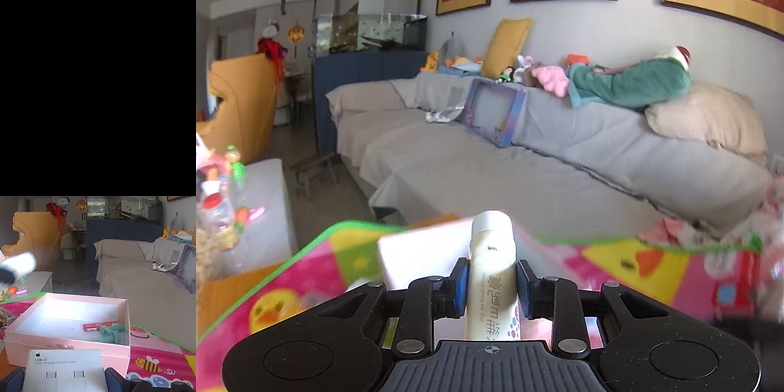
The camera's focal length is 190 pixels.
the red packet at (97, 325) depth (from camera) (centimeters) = 42
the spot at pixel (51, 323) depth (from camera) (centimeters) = 43
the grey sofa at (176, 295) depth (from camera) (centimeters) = 94
